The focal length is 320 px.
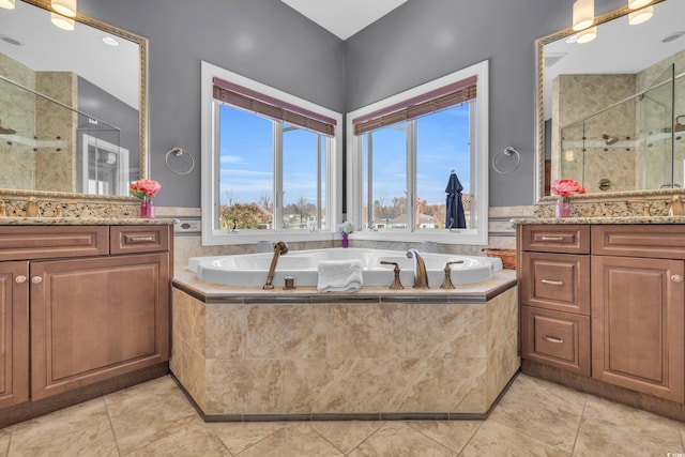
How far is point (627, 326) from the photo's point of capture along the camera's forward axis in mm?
1574

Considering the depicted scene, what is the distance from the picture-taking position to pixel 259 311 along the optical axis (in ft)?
4.76

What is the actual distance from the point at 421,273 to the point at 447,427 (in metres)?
0.68

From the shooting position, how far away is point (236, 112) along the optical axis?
112 inches

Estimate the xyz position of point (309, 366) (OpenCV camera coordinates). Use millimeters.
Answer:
(-148, 627, 1449)

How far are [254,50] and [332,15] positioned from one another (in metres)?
0.96

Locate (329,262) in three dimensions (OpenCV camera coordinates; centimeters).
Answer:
(-7, 17, 156)

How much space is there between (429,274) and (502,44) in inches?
78.0

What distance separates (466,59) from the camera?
2.62 meters

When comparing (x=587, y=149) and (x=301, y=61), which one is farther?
(x=301, y=61)

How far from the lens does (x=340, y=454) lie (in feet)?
4.07

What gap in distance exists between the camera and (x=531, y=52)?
2283 millimetres

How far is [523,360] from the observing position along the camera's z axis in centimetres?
196

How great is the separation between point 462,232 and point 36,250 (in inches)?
107

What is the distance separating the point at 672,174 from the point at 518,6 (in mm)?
1546

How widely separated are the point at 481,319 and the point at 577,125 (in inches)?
62.7

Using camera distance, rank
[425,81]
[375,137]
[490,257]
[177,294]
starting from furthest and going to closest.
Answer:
[375,137]
[425,81]
[490,257]
[177,294]

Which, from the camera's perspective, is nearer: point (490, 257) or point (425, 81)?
point (490, 257)

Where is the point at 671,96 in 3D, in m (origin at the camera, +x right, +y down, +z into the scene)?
(1.90, -0.76, 1.84)

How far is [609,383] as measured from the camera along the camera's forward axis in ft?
5.41

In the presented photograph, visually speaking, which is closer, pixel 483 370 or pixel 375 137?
pixel 483 370

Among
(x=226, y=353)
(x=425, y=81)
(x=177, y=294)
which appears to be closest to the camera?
(x=226, y=353)

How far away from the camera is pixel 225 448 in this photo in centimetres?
127
